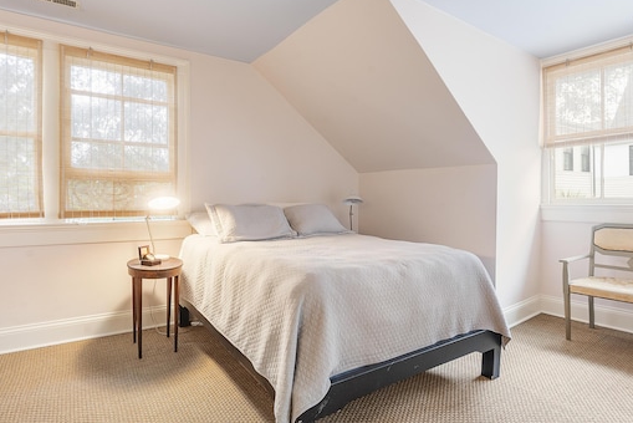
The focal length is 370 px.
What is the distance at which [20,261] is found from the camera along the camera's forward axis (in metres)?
2.63

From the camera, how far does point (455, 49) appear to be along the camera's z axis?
9.44 ft

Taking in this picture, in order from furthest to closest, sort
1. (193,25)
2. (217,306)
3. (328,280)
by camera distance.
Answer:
(193,25)
(217,306)
(328,280)

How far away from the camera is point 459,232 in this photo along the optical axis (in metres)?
3.40

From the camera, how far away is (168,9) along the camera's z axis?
2.62 meters

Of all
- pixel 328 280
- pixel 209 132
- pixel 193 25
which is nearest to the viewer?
pixel 328 280

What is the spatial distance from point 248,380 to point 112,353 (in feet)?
3.50

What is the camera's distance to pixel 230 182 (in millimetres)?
3552

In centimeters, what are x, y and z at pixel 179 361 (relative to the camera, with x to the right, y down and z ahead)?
(-93, 101, 250)

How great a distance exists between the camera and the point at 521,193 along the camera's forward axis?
11.3 ft

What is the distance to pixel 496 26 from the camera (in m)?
3.00

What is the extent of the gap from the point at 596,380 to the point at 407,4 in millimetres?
2677

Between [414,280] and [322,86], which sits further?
[322,86]

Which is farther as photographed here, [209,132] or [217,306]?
[209,132]

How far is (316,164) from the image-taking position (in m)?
4.13

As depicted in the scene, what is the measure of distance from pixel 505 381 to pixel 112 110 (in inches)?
135

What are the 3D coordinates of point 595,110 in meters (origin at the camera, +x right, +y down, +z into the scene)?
(2.45, -0.89, 3.36)

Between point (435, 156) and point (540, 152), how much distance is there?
1.10m

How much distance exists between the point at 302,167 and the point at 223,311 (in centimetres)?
216

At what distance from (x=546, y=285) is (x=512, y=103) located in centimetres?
177

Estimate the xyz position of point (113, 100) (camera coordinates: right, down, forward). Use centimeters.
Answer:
(-165, -90, 298)

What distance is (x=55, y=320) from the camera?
275 centimetres

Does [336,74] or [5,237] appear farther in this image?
[336,74]
